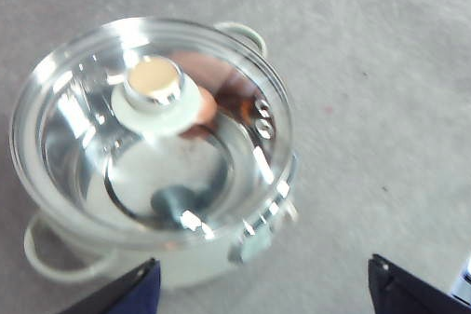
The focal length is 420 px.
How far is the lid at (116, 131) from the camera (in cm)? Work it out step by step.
Actual span ≈ 23.5 cm
Edge pixels: (11, 131), (289, 131)
Span in the image = 289 − 11 = 278 px
Depth = focal length × actual span ÷ span in the image = 420 × 23.5 ÷ 278 = 35.5 cm
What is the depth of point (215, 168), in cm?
48.2
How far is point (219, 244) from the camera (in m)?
0.346
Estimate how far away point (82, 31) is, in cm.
58.1
